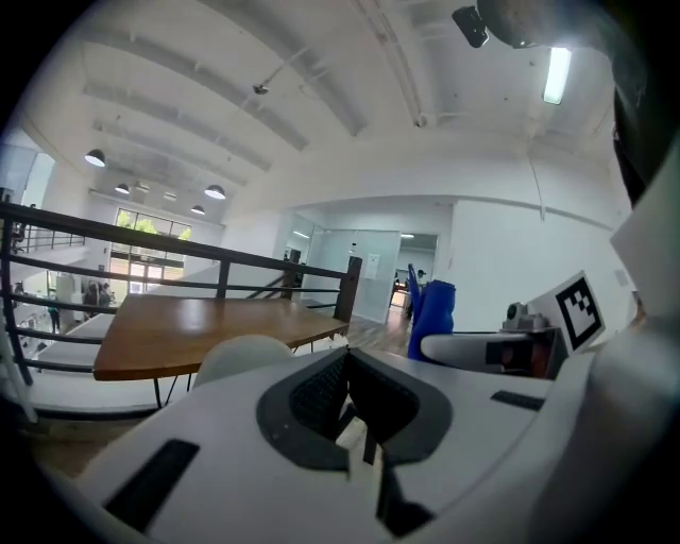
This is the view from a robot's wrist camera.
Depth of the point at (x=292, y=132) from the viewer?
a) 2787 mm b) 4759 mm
a
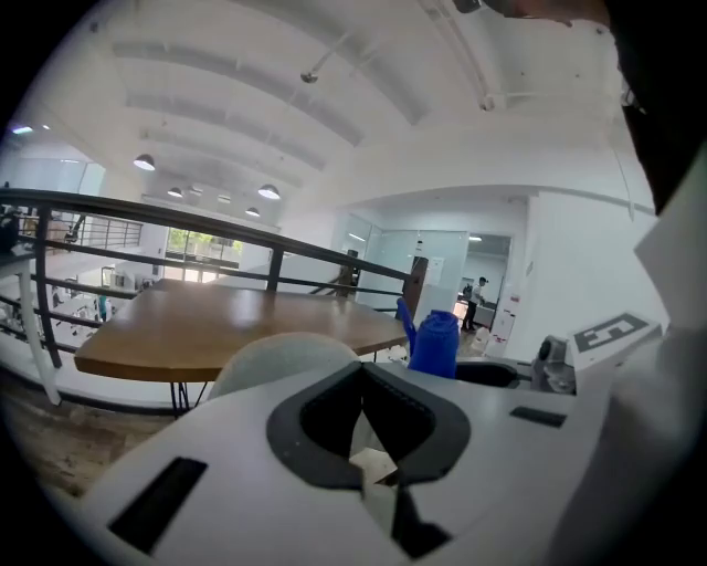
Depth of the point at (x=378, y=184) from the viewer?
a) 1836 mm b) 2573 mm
b
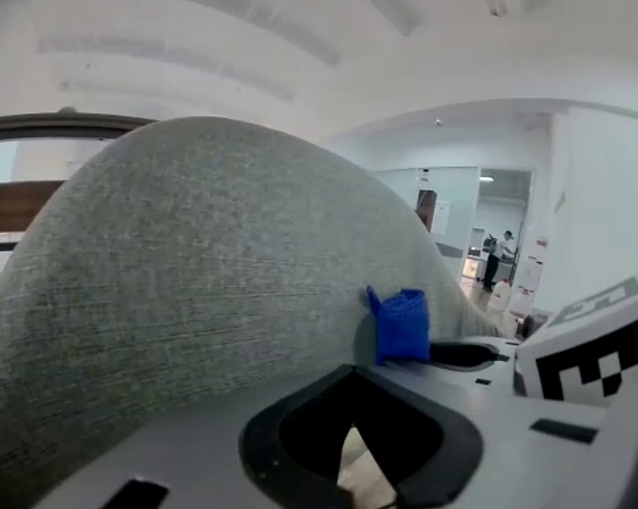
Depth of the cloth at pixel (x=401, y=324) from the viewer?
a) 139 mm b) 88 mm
a
